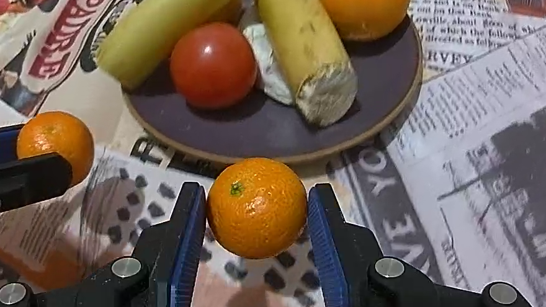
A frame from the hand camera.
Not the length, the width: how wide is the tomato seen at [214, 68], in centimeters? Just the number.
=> 4.7
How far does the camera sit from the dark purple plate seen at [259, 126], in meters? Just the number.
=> 0.213
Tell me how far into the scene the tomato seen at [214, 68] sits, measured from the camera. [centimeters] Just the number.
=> 19.9
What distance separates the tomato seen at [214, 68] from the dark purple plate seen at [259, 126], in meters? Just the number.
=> 0.042
